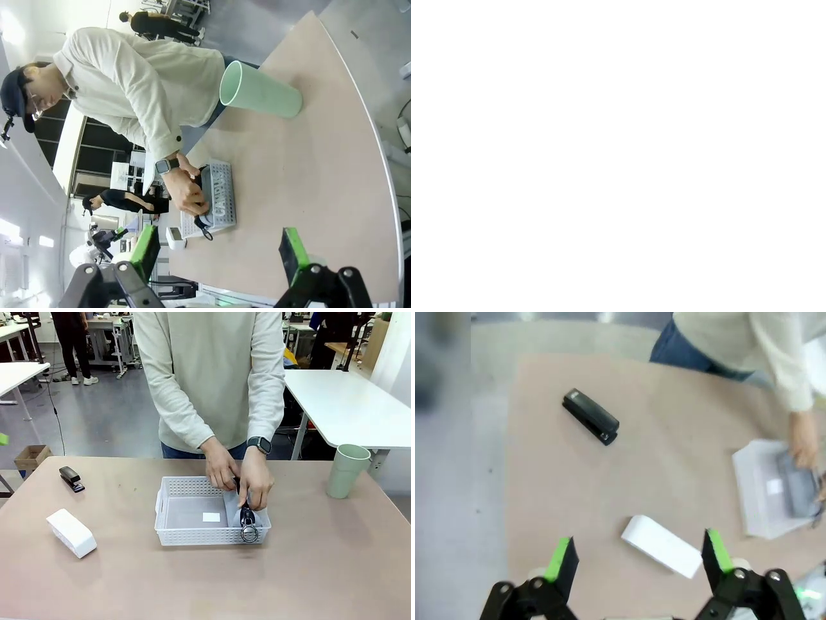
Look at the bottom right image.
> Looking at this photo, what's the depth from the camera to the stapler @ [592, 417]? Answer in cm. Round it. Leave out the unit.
39
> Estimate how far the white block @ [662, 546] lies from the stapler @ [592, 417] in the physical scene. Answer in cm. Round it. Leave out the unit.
24
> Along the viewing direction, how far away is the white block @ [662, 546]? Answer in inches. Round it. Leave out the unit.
14
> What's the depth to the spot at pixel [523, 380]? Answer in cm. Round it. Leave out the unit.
41
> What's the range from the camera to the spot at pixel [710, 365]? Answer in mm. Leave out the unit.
616
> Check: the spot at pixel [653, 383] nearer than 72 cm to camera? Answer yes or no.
Yes
